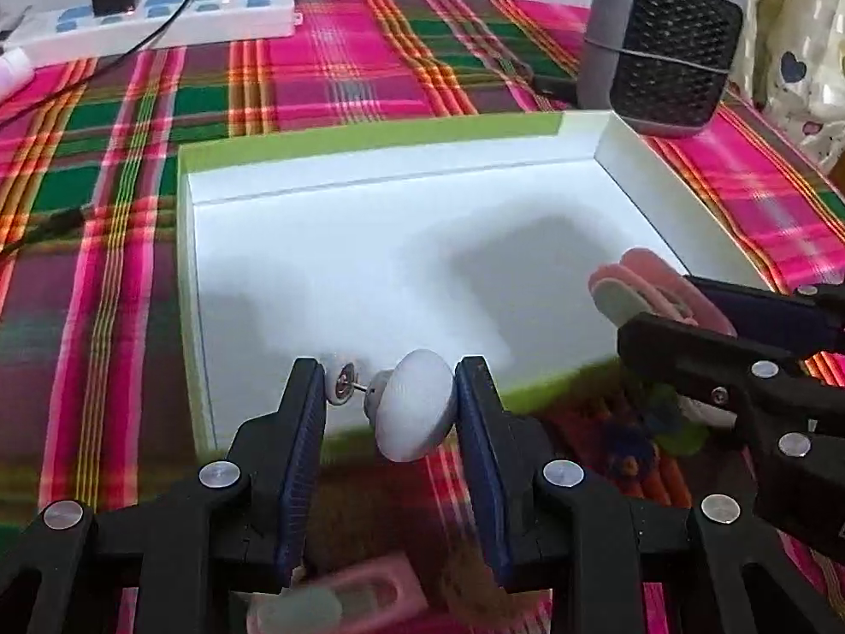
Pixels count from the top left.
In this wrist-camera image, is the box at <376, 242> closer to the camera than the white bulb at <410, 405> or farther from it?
Farther
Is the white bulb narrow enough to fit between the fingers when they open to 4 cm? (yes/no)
Yes
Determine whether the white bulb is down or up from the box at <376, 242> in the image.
Down
